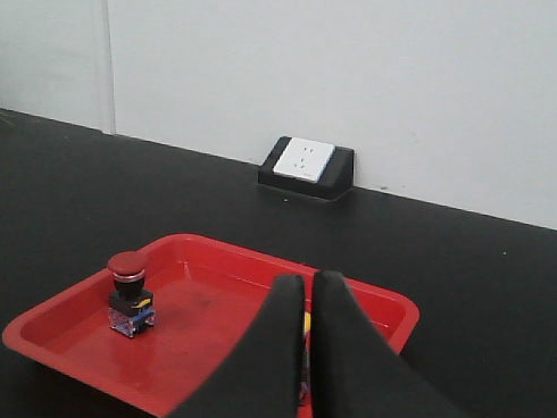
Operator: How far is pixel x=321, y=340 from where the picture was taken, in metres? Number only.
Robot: 0.097
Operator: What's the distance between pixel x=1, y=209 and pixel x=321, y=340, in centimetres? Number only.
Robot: 85.7
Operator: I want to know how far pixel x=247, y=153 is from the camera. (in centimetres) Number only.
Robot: 108.8
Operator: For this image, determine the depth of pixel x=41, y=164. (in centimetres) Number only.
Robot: 104.1
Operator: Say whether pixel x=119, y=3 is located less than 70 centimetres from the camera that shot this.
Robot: No.
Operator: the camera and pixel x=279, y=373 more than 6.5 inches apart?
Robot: No.
